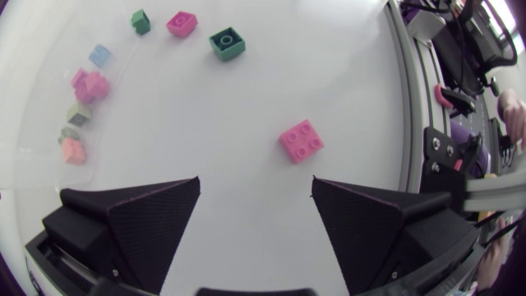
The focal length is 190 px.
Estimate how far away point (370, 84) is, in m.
0.20
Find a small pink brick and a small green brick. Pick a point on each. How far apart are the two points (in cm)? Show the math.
Small pink brick: at (300, 141), depth ≈ 16.9 cm
Small green brick: at (227, 42), depth ≈ 20.1 cm
Offset across the image ≈ 13.8 cm
Depth offset = 20.1 - 16.9 = 3.2 cm
Total distance = √(offset across the image² + depth offset²) = √(13.8² + 3.2²) = 14.2 cm
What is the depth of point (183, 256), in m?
0.16
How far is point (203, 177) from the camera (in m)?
0.18
